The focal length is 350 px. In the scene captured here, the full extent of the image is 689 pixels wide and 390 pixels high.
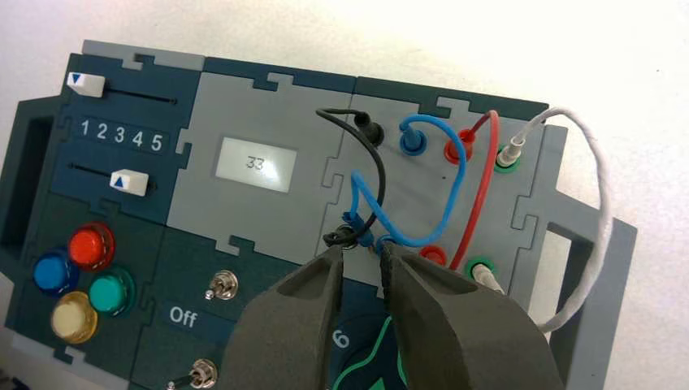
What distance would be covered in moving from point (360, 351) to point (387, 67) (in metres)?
0.214

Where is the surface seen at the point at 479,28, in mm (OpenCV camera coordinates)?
(108, -130, 269)

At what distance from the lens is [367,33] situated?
0.949 feet

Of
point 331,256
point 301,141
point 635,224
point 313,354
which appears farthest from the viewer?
point 635,224

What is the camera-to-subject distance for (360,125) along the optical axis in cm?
16.8

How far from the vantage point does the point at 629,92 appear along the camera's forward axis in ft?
0.797

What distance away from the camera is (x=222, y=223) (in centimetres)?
21.0

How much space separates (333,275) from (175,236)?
15.2 centimetres

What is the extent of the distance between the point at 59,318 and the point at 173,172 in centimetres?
12.1

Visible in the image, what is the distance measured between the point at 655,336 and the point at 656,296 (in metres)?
0.027

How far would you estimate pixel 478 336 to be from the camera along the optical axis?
7.2cm

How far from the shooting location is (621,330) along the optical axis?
23.3 centimetres

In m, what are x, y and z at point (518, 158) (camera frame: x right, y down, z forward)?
(0.089, -0.018, 0.173)

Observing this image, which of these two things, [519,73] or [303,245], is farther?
[519,73]

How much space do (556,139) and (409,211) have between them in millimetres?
81

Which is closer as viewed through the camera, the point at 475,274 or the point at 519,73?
the point at 475,274

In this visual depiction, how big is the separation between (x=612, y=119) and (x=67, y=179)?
0.386m

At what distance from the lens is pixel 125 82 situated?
9.11 inches

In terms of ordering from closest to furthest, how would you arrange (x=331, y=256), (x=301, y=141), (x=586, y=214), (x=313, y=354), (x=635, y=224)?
(x=313, y=354) < (x=331, y=256) < (x=586, y=214) < (x=301, y=141) < (x=635, y=224)

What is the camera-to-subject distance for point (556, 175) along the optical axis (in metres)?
0.169

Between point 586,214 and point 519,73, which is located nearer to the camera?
point 586,214

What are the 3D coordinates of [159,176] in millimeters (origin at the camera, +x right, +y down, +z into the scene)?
(-118, -11, 221)

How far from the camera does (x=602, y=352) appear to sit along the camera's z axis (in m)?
0.159
